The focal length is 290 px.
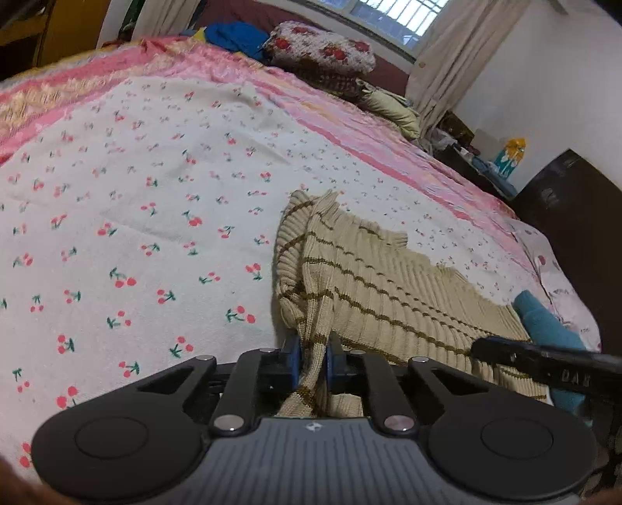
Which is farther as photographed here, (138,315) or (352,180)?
(352,180)

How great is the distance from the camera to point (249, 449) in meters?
0.051

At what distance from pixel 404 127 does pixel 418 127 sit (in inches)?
3.89

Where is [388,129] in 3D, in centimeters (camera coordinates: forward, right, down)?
(100.4, 29.3, -54.0)

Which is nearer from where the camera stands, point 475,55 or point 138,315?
point 138,315

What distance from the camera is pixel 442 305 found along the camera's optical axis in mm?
250

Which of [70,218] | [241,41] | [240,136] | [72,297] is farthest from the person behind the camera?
[241,41]

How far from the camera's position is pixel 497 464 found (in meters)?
0.039

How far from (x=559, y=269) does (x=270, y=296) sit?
50.71 inches

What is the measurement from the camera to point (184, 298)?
16.1cm

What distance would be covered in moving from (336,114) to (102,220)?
73.0cm

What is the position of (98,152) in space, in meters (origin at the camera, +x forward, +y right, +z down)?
(0.209, -0.210, -0.115)

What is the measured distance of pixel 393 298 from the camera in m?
0.214

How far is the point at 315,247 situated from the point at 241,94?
1.100 ft

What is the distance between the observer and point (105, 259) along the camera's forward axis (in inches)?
5.90

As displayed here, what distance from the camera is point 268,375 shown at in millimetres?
98

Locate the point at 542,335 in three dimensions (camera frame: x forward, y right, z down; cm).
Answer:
(38.7, 40.8, 11.8)

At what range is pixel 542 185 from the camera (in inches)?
48.49

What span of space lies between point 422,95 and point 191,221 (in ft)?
7.050

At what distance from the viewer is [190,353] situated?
141mm

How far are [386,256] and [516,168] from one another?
6.524 feet

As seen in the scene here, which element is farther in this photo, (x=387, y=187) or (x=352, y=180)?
(x=387, y=187)

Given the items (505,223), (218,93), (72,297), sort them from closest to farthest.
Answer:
(72,297), (218,93), (505,223)
